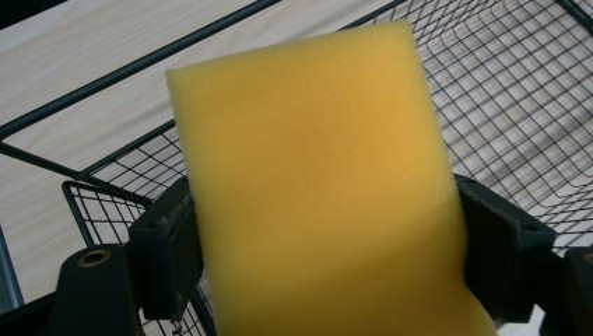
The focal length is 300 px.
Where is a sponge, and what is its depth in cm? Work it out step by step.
Pixel: (322, 182)
Edge pixels: (199, 227), (452, 176)
Span in pixels = sqrt((452 - 199)^2 + (227 - 176)^2) = 258 px
Physical span: about 6.7 cm
Distance from the camera = focal length * physical span / span in pixels = 300 * 6.7 / 258 = 7.8 cm
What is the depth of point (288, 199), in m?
0.076
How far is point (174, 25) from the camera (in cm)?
25.0
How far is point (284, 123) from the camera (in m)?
0.076
